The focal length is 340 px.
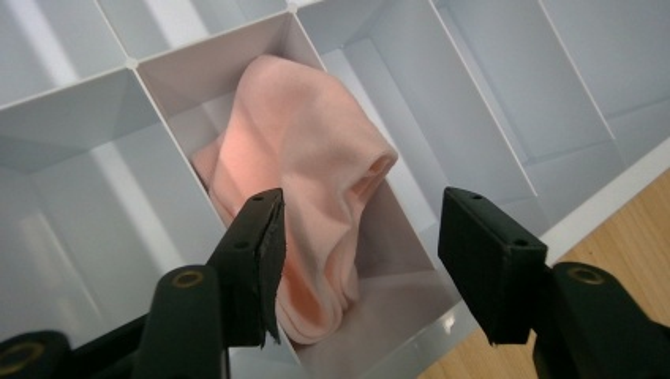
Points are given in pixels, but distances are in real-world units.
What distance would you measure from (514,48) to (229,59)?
153 millimetres

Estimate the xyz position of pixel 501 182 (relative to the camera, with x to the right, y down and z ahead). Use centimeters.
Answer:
(7.9, -0.3, 16.2)

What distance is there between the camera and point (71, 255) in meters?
0.142

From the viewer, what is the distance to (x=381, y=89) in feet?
0.631

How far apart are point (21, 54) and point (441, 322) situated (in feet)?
0.648

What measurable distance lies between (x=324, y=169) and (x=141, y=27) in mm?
125

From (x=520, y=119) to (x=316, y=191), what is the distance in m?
0.153

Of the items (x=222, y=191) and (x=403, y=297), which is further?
(x=222, y=191)

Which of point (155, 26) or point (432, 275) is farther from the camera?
point (155, 26)

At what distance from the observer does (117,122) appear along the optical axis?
0.139 metres

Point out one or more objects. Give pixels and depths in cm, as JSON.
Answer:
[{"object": "soft pink folded cloth", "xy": [305, 166], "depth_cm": 11.7}]

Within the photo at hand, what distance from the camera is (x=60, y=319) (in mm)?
138

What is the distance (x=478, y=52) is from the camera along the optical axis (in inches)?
8.18

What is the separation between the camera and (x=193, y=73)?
13.5cm

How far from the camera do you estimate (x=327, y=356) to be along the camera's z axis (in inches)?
4.22

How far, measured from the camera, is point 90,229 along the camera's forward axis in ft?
0.475

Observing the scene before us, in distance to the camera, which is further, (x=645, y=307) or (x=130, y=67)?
(x=645, y=307)

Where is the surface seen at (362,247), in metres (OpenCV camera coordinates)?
(0.014, 0.028, 0.165)
